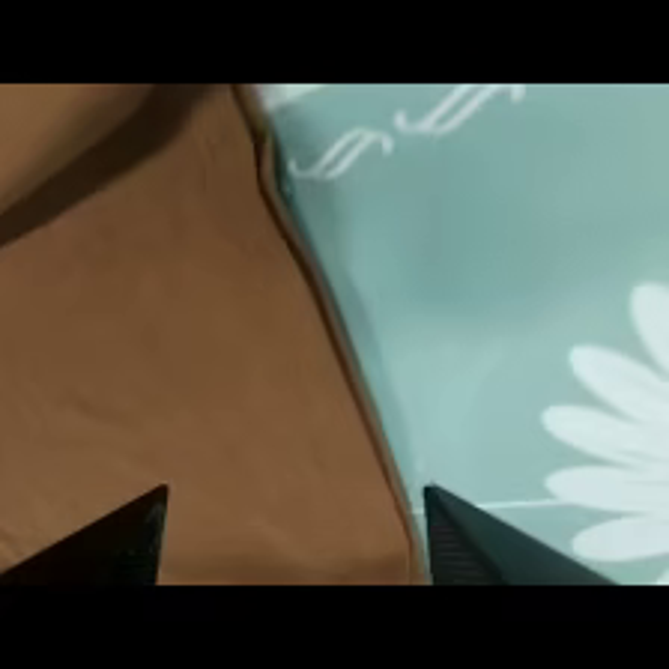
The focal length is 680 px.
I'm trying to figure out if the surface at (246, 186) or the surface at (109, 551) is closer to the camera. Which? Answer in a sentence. The nearer one is the surface at (109, 551).
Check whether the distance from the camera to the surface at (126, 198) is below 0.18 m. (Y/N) N
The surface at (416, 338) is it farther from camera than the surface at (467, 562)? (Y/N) Y
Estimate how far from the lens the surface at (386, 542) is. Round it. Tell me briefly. Close to 0.26 m.
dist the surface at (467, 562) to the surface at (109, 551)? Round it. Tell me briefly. 0.08 m or so.
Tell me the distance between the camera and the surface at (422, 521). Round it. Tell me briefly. 0.24 m from the camera.
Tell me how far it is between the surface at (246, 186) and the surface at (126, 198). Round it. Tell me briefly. ~0.05 m
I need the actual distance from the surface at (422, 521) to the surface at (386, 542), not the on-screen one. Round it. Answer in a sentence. They're about 0.02 m apart.
